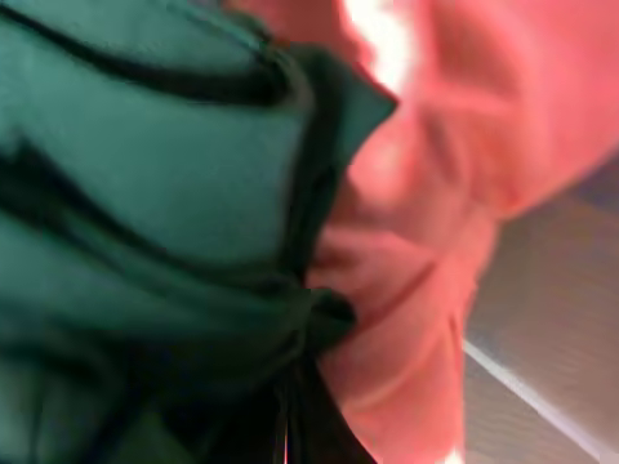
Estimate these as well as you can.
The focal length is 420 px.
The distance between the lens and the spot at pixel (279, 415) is 64 mm.
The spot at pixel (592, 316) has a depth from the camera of 189 mm.
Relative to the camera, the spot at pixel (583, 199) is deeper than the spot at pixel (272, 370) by 93 mm.
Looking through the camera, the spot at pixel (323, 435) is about 60 mm away.
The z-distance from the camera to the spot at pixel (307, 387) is 74 mm.
